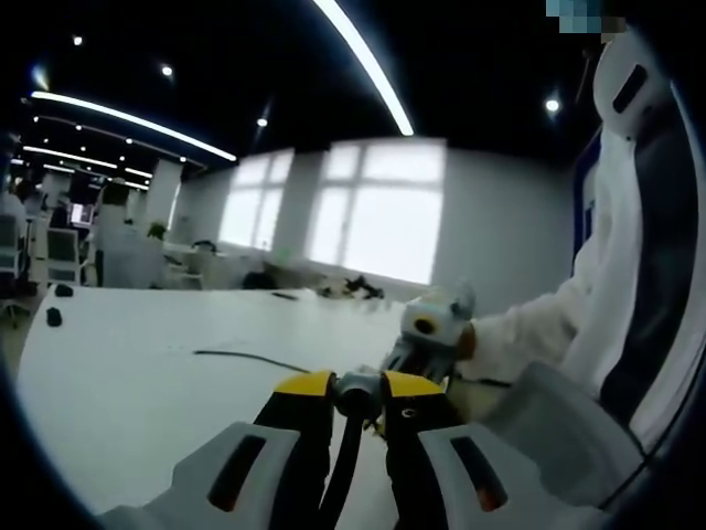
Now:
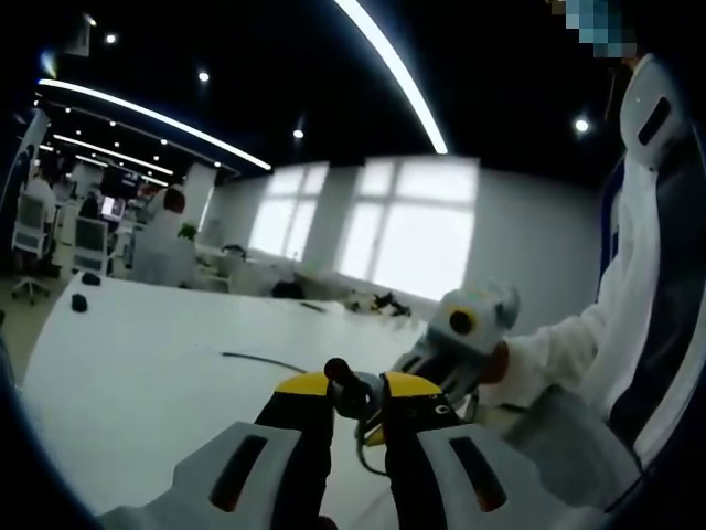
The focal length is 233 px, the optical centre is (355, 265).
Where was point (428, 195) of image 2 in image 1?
[395, 177]
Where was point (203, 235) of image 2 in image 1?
[172, 233]
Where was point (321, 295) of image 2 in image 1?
[292, 283]
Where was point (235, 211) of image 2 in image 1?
[203, 206]
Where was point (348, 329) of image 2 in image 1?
[321, 316]
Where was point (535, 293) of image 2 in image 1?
[508, 269]
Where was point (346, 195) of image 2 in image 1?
[313, 182]
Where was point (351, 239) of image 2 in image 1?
[319, 224]
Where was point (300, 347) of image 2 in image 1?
[275, 338]
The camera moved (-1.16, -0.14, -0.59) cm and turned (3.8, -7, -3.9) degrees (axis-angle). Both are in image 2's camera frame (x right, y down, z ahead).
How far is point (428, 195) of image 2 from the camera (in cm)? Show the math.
Same point in image 1: (395, 177)
Lens distortion: small
With the camera's turn undone = (395, 177) rotated by (-3.8, 7, 3.9) degrees = (429, 196)
Parallax in x = 429 − 428 = 1 px, too small to triangulate
Estimated depth ≈ 254.4 cm
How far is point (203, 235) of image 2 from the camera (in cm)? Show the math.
Same point in image 1: (172, 233)
Lens distortion: too large to triangulate
Estimated depth ≈ 502.6 cm
